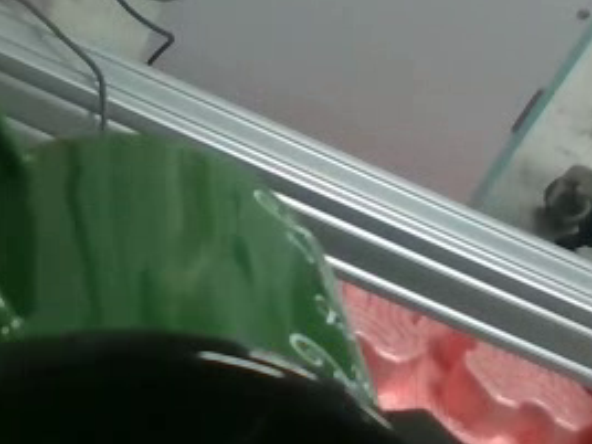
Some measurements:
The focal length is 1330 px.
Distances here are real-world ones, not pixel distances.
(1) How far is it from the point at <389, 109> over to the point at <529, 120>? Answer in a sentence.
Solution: Between the point at <389, 109> and the point at <529, 120>, the distance is 10.3 centimetres.
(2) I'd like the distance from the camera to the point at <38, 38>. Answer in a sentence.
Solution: The distance between the lens and the point at <38, 38> is 82.9 centimetres.
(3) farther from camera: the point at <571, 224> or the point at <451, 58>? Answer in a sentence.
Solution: Checking the point at <571, 224> against the point at <451, 58>, the farther from the camera turns out to be the point at <571, 224>.
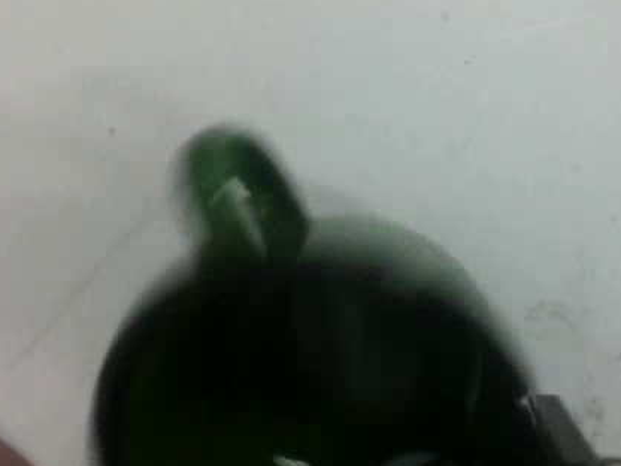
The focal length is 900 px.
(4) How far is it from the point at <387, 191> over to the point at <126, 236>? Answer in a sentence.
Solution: Between the point at <387, 191> and the point at <126, 236>, the distance is 7.4 centimetres.
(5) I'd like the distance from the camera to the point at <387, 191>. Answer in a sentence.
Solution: The distance between the lens and the point at <387, 191> is 25.6 centimetres.
